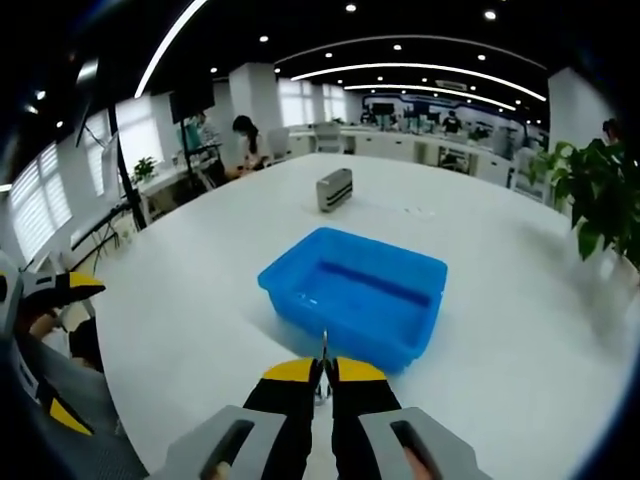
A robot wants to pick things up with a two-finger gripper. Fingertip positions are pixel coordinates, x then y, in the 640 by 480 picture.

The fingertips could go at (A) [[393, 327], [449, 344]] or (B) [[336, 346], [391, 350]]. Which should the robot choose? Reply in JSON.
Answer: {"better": "A", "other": "finger_hits_object"}

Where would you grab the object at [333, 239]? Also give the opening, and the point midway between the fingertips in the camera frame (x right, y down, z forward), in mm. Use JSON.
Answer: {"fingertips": [[292, 340], [334, 310]], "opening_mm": 53, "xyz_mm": [-8, 66, 197]}

